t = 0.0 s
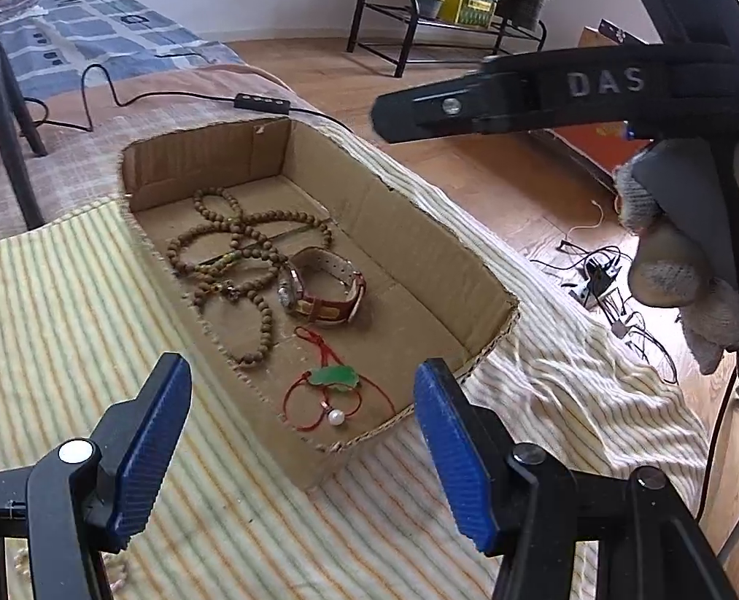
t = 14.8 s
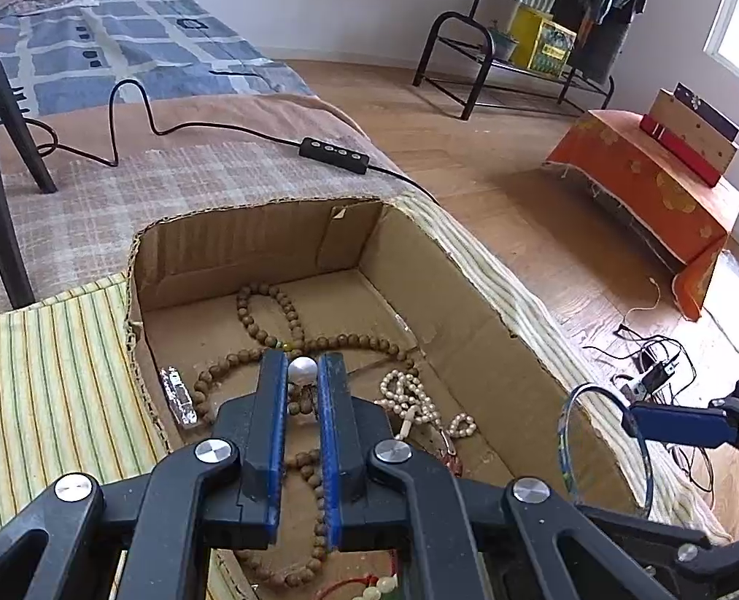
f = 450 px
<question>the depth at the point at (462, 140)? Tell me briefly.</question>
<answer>About 148.9 centimeters from the camera.</answer>
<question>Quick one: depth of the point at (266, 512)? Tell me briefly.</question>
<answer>Depth: 7.0 centimeters.</answer>
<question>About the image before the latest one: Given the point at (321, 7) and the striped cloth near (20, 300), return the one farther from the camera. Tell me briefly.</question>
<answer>It's the point at (321, 7).</answer>
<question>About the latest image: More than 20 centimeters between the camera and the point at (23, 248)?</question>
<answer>Yep</answer>
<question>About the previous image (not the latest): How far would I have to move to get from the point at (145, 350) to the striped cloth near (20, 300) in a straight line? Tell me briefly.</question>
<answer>My estimate is 10.1 centimeters.</answer>
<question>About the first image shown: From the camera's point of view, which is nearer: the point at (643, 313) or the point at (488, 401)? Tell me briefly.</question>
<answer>Should be the point at (488, 401).</answer>
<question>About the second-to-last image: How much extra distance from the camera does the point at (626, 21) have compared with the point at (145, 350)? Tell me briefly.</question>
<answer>That's about 192.9 centimeters.</answer>
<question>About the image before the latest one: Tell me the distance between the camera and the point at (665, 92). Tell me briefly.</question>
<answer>Its depth is about 8.8 centimeters.</answer>
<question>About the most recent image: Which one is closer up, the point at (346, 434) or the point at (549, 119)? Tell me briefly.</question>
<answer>Pretty sure it's the point at (346, 434).</answer>
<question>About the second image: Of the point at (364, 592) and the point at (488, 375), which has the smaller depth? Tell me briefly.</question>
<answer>The point at (364, 592) is in front.</answer>
